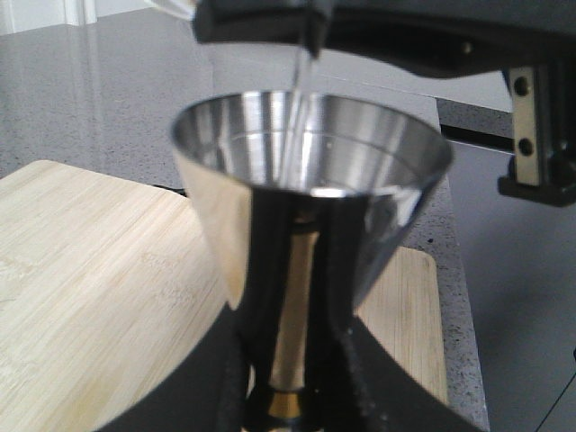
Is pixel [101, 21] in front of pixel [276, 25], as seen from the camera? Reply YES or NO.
NO
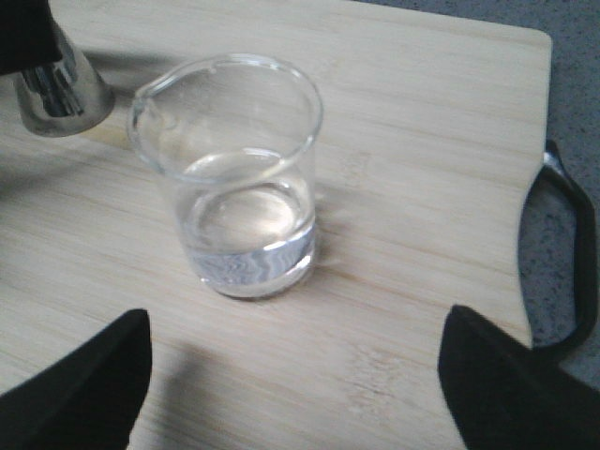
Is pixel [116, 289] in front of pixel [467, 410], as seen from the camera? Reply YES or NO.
NO
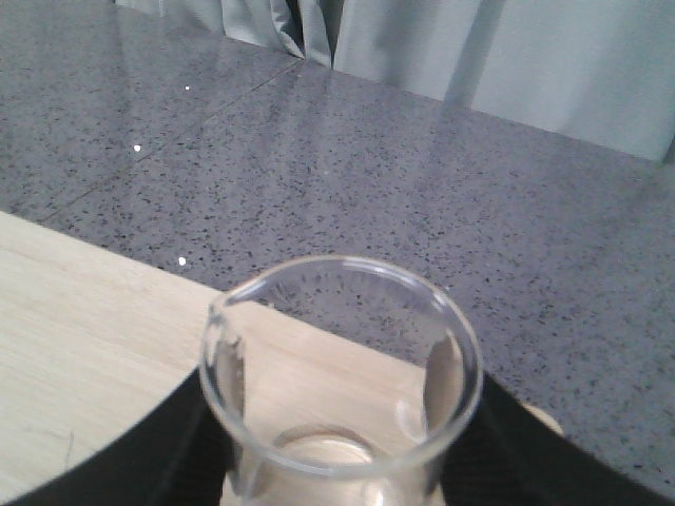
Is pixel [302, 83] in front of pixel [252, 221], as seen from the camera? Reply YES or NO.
NO
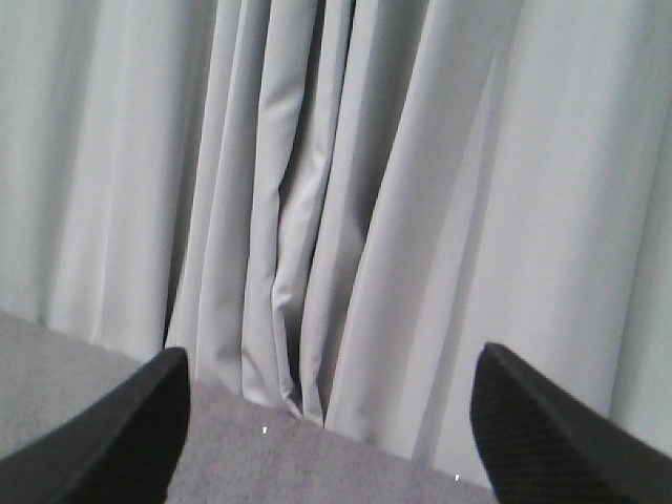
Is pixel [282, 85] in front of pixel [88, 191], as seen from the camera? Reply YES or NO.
YES
